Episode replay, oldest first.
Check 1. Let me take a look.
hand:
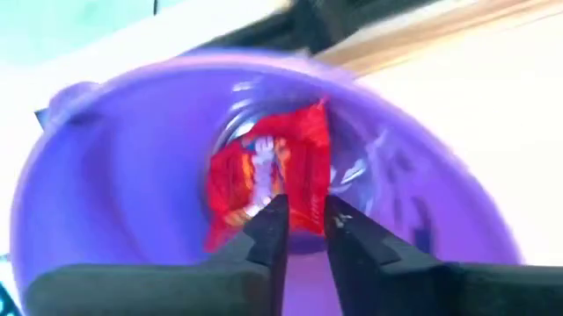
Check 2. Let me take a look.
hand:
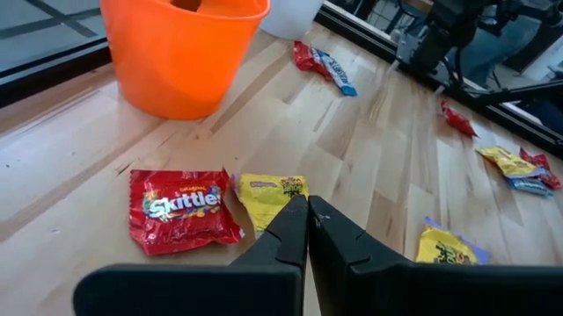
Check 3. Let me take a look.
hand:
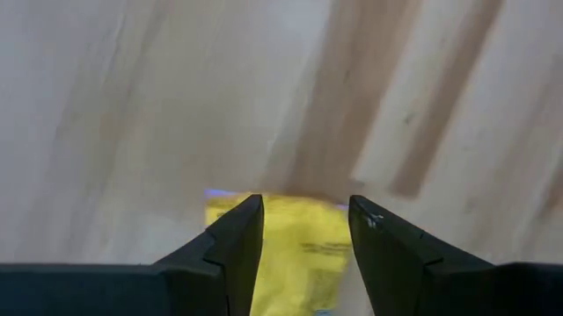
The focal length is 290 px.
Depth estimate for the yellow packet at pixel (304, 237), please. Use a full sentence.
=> The range from the camera to the yellow packet at pixel (304, 237) is 0.135 meters.
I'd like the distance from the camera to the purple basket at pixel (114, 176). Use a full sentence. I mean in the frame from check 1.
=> The picture puts the purple basket at pixel (114, 176) at a depth of 0.114 meters.
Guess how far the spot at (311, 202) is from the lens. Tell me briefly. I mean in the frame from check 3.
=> The spot at (311, 202) sits 0.139 meters from the camera.
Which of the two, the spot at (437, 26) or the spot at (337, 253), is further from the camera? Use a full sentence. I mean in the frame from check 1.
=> Of the spot at (437, 26) and the spot at (337, 253), the more remote from the camera is the spot at (437, 26).
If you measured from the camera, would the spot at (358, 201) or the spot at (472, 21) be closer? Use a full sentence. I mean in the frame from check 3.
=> Weighing the spot at (358, 201) against the spot at (472, 21) for camera distance, the nearer is the spot at (358, 201).
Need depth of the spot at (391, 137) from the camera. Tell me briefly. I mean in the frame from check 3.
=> The spot at (391, 137) sits 0.150 meters from the camera.
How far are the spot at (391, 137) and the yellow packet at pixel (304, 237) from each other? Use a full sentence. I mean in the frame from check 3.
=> The estimated distance from the yellow packet at pixel (304, 237) to the spot at (391, 137) is 0.069 meters.
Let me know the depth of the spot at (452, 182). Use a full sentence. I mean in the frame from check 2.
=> The camera's distance to the spot at (452, 182) comes out to 0.388 meters.
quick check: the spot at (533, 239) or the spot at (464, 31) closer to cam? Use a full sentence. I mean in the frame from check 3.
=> Of the spot at (533, 239) and the spot at (464, 31), the lower depth value goes to the spot at (464, 31).
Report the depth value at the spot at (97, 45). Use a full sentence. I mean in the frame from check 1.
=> The camera is separated from the spot at (97, 45) by 0.185 meters.
